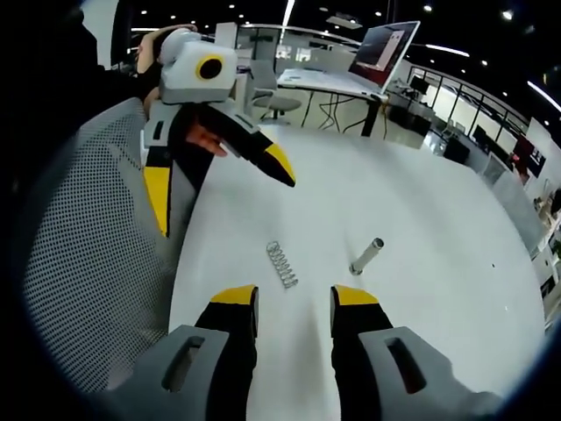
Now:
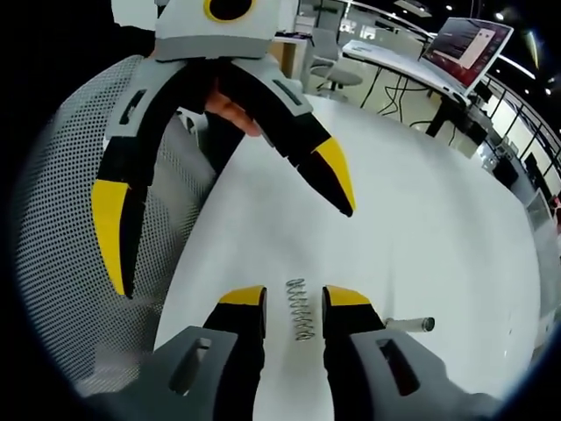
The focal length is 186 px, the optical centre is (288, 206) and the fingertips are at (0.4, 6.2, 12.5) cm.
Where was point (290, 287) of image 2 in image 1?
[270, 253]
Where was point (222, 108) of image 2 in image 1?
[199, 138]
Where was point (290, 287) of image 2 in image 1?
[270, 253]
